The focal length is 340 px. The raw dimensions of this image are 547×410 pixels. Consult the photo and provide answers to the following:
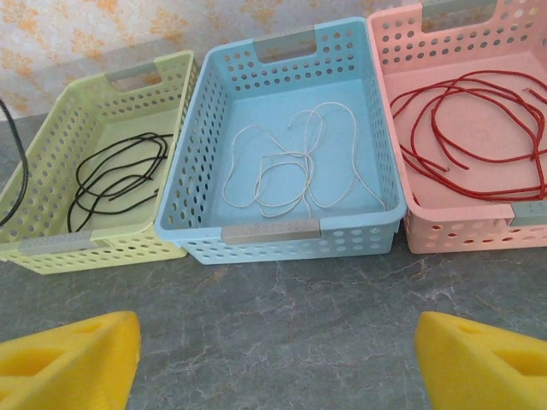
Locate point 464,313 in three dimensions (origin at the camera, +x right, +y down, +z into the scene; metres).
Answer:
(0.152, 0.090, 0.268)

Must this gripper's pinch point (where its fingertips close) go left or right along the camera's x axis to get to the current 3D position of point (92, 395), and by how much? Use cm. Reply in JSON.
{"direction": "left", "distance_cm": 4.0}

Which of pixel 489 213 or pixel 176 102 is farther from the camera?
pixel 176 102

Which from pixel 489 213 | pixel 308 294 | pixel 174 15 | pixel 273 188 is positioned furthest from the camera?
pixel 174 15

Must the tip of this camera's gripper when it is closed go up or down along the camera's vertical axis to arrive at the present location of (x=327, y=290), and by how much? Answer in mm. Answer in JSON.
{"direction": "down", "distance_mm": 46}

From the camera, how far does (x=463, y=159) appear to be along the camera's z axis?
0.35 meters

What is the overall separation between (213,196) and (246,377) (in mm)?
200

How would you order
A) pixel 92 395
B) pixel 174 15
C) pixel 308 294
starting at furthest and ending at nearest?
pixel 174 15
pixel 308 294
pixel 92 395

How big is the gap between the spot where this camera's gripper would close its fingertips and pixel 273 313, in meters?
0.22

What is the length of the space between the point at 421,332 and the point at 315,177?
299mm

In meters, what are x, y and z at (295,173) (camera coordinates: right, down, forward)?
(0.021, -0.033, 0.392)

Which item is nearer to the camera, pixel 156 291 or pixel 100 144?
pixel 156 291

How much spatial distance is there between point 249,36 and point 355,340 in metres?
0.44

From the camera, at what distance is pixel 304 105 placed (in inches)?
18.02

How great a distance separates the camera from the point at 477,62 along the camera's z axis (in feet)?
1.39

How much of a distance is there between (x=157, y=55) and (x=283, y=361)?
0.49m

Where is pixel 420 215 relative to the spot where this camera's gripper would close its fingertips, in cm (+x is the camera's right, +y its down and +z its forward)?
(10.0, -2.6, 14.0)

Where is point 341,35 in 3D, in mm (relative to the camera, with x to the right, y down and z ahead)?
(81, -209, 416)

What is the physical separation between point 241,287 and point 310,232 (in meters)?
0.11

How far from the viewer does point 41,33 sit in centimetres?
51.1

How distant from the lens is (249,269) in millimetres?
338

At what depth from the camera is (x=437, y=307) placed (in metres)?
0.28

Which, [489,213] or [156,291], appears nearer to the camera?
[489,213]

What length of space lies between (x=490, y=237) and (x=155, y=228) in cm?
27.8

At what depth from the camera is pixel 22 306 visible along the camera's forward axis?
1.250 feet

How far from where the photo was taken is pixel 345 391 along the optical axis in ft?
0.84

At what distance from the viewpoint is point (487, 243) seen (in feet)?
0.91
